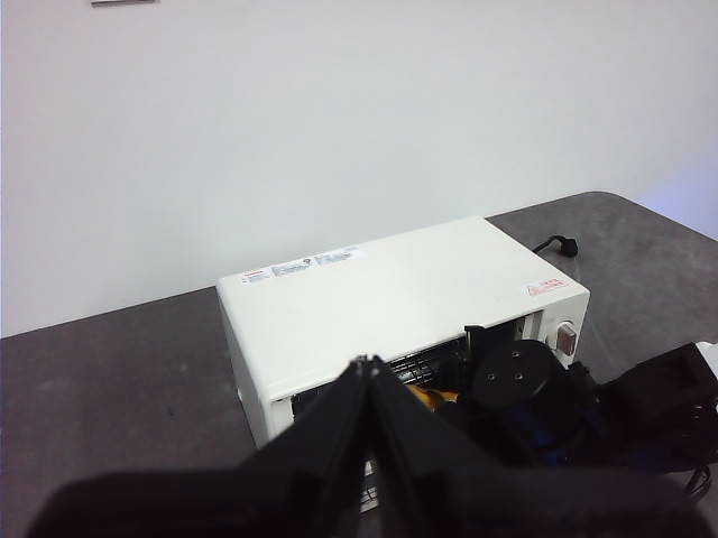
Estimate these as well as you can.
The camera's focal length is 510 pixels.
The spot at pixel (x=695, y=40): more than 0.8m from the lens or not?
Yes.
What is the depth value of the spot at pixel (x=688, y=30)? Report lengths in meters.
1.111m.
Straight-line distance, the spot at pixel (x=323, y=234) to the spot at pixel (x=645, y=47)? Report lengths in meters.
0.792m.
Which is more close to camera, the spot at pixel (x=627, y=416) or the spot at pixel (x=645, y=47)?
The spot at pixel (x=627, y=416).
